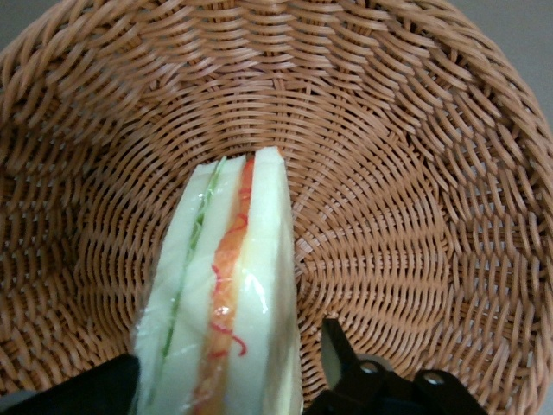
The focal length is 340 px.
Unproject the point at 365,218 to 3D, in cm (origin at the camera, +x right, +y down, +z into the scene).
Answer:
(5.0, 0.4, 19.2)

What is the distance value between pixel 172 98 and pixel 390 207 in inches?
5.31

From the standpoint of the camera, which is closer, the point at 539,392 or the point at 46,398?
the point at 46,398

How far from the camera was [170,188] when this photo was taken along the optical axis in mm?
184

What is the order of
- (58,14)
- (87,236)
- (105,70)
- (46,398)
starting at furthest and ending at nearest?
(87,236), (105,70), (58,14), (46,398)

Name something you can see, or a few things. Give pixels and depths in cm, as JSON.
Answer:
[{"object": "sandwich", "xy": [232, 276], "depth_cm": 12.7}]

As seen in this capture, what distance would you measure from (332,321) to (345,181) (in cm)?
8.1

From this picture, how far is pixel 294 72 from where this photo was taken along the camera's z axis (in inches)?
7.06

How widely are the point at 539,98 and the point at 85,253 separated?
0.280m

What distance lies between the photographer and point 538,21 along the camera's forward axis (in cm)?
19.8

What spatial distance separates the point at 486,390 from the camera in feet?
0.574

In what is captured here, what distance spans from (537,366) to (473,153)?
0.110m

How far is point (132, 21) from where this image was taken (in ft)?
0.477

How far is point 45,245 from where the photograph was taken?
0.557 feet

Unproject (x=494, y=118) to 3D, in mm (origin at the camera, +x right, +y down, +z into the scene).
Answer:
(102, -44, 158)

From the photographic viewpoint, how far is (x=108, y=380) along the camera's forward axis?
0.109m

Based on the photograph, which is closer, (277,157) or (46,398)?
(46,398)

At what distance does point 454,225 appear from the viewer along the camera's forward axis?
19.1 cm
